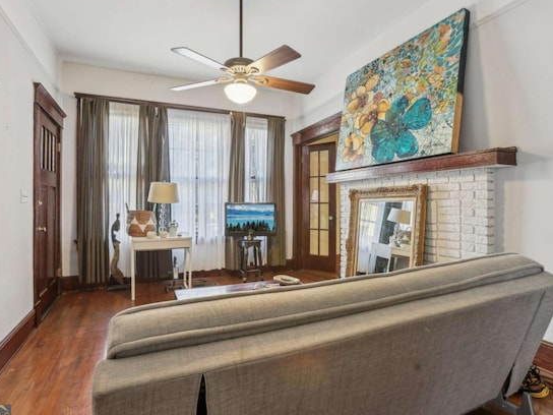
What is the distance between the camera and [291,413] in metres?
0.85

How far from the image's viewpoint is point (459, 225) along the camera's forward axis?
264cm

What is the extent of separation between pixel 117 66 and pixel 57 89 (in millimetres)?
809

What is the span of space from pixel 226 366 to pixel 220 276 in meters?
4.43

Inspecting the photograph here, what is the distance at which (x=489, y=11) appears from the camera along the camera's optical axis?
2521 millimetres

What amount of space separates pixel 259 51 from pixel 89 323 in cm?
360

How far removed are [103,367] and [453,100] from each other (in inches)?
116

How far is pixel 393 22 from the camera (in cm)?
333

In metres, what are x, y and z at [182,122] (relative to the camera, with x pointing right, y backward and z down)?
(-1.44, -4.76, -1.29)

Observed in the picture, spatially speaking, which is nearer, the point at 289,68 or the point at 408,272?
the point at 408,272

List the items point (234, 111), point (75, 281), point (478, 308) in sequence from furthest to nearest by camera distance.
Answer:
point (234, 111)
point (75, 281)
point (478, 308)

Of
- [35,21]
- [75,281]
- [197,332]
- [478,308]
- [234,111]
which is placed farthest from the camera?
[234,111]

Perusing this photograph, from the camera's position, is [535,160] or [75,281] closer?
[535,160]

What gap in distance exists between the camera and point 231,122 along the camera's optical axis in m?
5.04

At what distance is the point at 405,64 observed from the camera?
10.2ft

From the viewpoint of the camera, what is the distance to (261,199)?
527 centimetres

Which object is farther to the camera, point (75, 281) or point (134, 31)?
point (75, 281)

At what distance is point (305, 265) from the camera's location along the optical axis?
552 cm

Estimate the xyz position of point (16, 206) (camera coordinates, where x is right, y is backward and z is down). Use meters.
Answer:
(-2.14, -2.55, 0.00)

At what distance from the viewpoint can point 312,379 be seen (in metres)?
0.84

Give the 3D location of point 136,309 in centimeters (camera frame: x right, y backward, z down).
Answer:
(-39, -86, 28)

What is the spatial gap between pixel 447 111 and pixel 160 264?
13.2ft

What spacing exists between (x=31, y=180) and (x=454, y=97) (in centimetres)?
382
